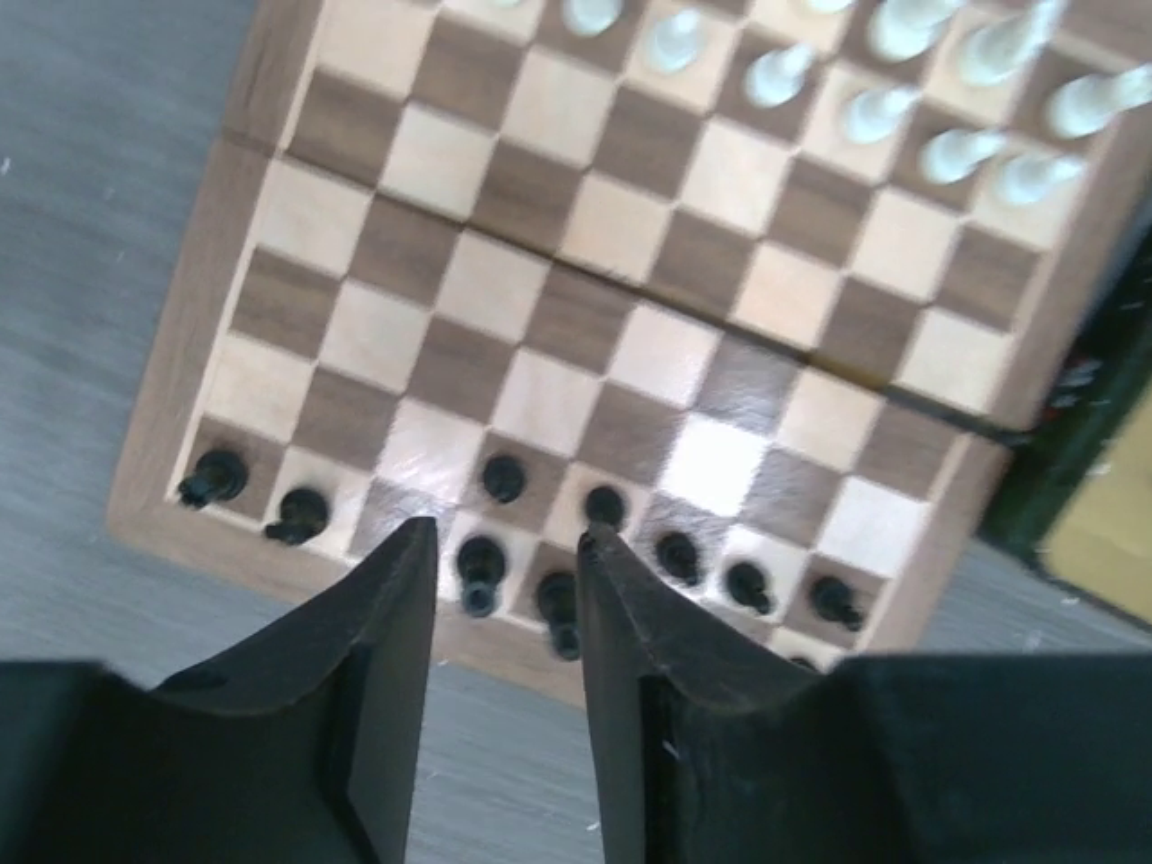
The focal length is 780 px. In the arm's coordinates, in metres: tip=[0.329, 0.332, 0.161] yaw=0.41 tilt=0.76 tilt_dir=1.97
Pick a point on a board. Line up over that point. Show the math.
Board: pixel (386, 350)
Where the gripper would land: (503, 455)
Gap right in the image ≈ -0.039 m
Gap up in the image ≈ 0.036 m
Image right, in the arm's axes = (cos(yaw), sin(yaw)) = (cos(0.41), sin(0.41)) = (0.917, 0.399)
Image up, in the arm's axes = (-sin(yaw), cos(yaw)) = (-0.399, 0.917)
Move = gap right × image right + gap up × image up = -0.039 × (0.917, 0.399) + 0.036 × (-0.399, 0.917) = (-0.050, 0.017) m
Target = tip + move = (0.329, 0.332) + (-0.050, 0.017) = (0.279, 0.349) m
Distance to move = √((-0.050)² + 0.017²) = 0.053 m
Lined up already (within 0.02 m)? 0.053 ≥ 0.02, so no
